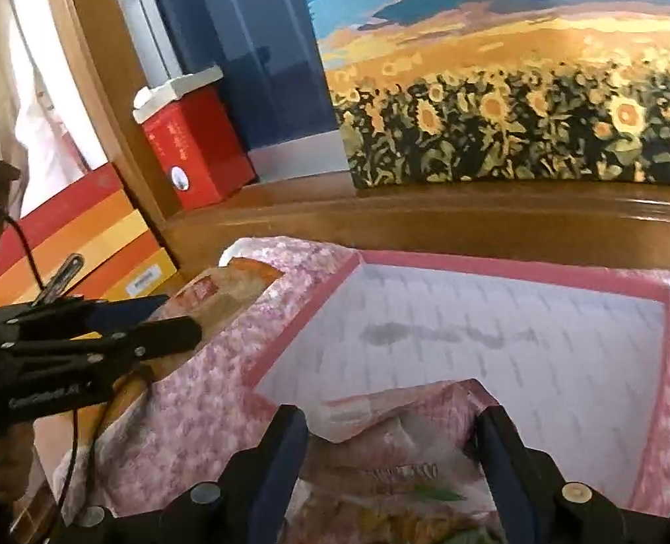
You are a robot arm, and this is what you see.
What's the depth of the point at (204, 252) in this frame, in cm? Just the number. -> 65.9
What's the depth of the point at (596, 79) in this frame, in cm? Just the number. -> 23.6
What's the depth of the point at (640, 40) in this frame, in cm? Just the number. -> 19.7
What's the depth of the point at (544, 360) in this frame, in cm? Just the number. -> 24.3
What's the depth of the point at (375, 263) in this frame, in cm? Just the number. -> 40.5
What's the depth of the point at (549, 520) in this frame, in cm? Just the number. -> 5.9
